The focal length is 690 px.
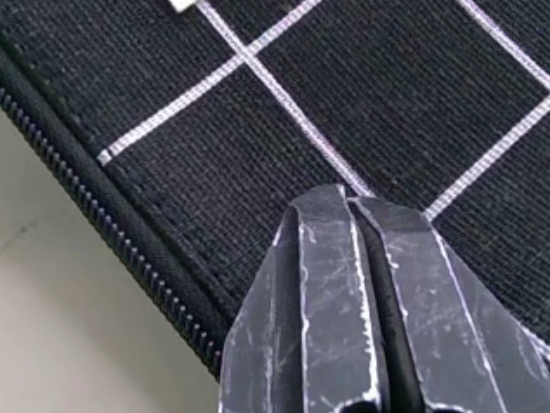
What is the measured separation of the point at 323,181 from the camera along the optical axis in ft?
0.349

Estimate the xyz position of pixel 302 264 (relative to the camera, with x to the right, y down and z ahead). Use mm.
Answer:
(3, 6, 73)

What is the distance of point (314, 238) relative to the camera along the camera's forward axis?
0.079 m

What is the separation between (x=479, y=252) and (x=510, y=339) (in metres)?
0.038

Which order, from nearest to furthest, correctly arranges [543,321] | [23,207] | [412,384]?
[412,384]
[543,321]
[23,207]

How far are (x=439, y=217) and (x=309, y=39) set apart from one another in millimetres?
37

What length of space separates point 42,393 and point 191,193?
0.045m

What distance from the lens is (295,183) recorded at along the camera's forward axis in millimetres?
106

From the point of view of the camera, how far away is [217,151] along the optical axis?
0.352 ft

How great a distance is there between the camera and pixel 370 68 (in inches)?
4.43

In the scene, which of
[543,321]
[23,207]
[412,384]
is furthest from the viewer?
[23,207]

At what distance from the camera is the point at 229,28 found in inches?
4.47

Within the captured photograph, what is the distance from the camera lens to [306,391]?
6.1 cm

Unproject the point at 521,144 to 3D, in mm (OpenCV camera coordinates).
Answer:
(39, -10, 107)

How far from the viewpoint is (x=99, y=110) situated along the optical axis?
0.107 m

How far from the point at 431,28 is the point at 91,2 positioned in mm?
58

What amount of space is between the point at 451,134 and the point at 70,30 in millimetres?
64

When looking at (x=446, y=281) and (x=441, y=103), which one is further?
(x=441, y=103)

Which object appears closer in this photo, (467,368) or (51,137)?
(467,368)

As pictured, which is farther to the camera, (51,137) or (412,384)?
(51,137)

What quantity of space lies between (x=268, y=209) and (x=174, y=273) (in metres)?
0.017

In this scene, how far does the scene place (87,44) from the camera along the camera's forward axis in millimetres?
110

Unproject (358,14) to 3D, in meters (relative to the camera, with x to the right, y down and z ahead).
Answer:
(0.014, -0.033, 0.115)
